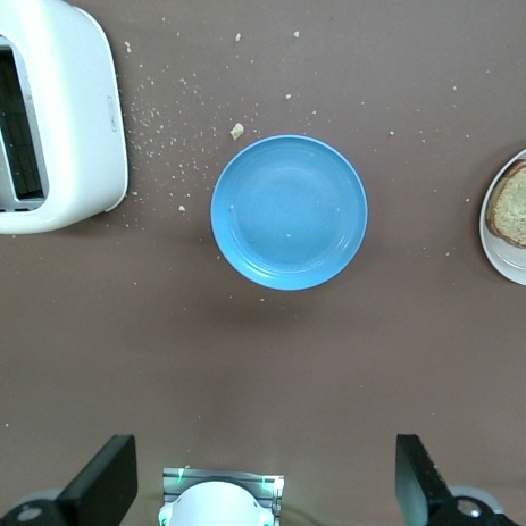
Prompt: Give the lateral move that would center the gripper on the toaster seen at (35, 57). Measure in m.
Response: 0.210m to the left

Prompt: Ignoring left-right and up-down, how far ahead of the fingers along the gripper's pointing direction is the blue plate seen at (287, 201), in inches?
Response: approx. 16.4in

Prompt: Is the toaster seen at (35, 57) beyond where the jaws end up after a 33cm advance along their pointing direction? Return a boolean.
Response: false

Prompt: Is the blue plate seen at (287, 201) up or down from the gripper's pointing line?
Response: up

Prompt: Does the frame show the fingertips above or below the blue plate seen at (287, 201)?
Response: below

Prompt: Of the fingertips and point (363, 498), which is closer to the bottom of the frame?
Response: point (363, 498)

